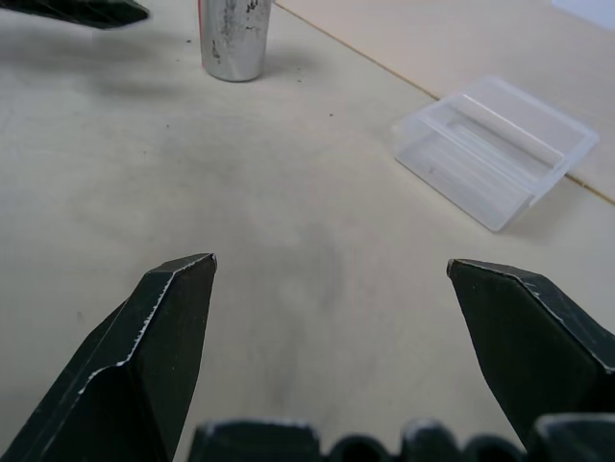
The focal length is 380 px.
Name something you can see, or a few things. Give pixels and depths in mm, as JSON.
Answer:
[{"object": "box", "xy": [495, 148], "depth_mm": 292}]

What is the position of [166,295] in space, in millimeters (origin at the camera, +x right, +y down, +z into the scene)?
(-25, 12, 71)

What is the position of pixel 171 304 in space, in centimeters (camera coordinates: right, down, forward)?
(-2.5, 1.4, 7.1)

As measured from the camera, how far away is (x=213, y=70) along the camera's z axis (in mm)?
295

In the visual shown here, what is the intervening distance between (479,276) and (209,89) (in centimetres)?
26.2

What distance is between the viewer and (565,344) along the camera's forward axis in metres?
0.062

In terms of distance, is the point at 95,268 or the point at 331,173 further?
the point at 331,173

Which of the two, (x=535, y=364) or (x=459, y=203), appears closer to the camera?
(x=535, y=364)

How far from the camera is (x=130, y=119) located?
25.5 centimetres

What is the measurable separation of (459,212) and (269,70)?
0.194 metres

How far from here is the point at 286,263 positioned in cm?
20.0

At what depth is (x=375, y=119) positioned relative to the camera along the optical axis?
300 mm

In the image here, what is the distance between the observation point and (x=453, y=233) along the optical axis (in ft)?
0.765

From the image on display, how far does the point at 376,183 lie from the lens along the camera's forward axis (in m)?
0.253

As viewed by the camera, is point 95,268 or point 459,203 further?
point 459,203

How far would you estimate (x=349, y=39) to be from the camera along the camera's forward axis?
37.3 cm

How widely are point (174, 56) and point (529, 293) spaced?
324 mm

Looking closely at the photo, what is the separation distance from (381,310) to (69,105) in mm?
241
